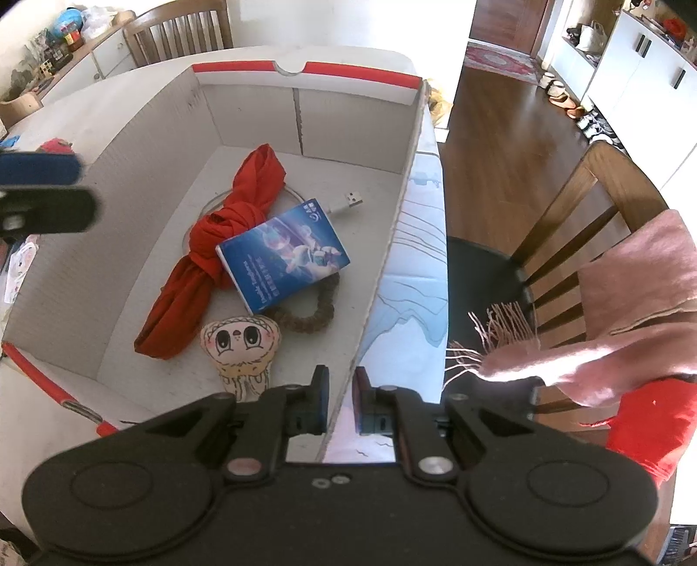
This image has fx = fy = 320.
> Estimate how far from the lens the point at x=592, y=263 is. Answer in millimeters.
Looks like 378 millimeters.
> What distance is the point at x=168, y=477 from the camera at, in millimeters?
Its depth is about 48 millimeters.
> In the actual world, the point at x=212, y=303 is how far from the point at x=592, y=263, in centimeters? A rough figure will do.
That's roughly 50 centimeters.
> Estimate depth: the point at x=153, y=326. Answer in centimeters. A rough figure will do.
The depth is 20 centimeters.
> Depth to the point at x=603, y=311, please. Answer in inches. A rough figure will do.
I'd estimate 14 inches.
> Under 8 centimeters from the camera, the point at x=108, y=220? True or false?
false
